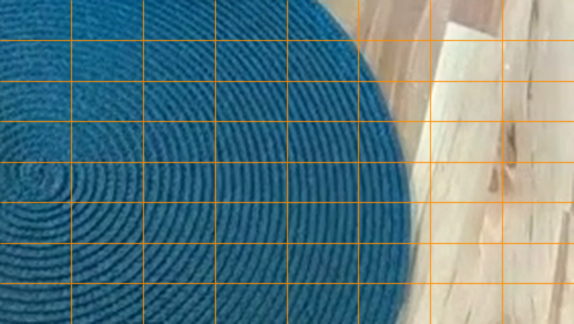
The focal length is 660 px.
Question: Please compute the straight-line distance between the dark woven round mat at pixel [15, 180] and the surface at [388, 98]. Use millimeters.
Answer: about 212 millimeters

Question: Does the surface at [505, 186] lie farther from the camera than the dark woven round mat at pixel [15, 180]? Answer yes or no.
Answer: yes

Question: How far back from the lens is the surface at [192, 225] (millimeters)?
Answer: about 330 millimeters

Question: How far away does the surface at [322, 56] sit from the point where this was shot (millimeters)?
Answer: about 396 millimeters

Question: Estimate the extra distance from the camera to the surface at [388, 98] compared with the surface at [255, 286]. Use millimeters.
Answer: about 72 millimeters

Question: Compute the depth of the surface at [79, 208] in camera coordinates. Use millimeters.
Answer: about 322 millimeters

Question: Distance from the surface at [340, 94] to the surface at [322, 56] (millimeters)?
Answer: about 27 millimeters

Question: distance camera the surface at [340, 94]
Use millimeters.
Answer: about 386 millimeters

